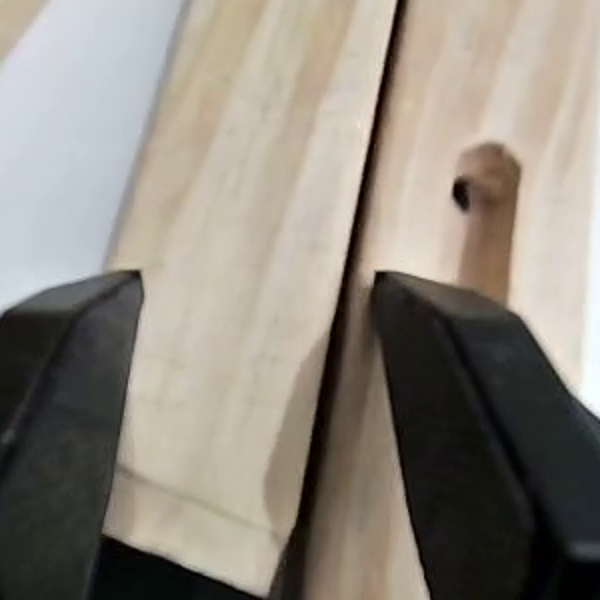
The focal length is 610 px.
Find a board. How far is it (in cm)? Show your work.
Location: (485, 129)
Opposite edges: (360, 230), (585, 264)
Apparent span = sqrt((585 - 360)**2 + (264 - 230)**2) = 228 px
Actual span ~ 4.0 cm
Depth = focal length * actual span / apparent span = 610 * 4.0 / 228 = 10.7 cm
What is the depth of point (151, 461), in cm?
9.2
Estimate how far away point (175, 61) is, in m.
0.115
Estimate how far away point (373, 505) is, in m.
0.092
